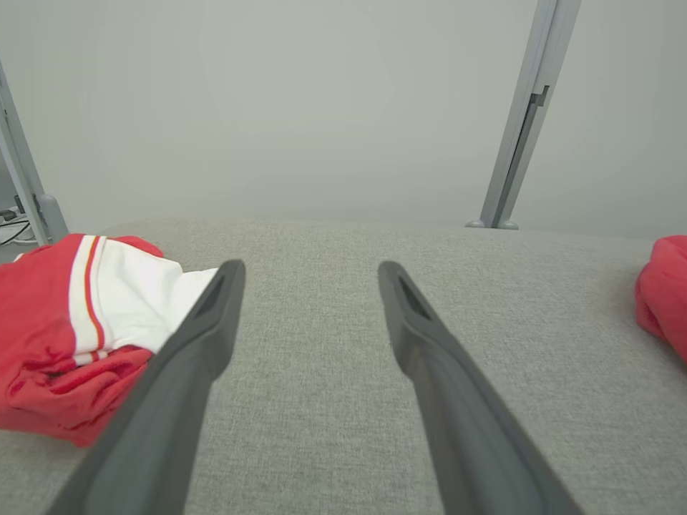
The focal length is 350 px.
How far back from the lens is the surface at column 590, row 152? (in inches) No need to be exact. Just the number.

26

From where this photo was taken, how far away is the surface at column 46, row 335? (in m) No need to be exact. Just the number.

0.18

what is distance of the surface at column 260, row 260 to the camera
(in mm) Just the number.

342

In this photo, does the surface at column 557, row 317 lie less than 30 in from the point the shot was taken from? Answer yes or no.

Yes.

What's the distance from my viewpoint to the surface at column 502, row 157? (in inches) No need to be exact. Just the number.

27

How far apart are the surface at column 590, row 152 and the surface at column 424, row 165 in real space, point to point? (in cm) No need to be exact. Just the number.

31

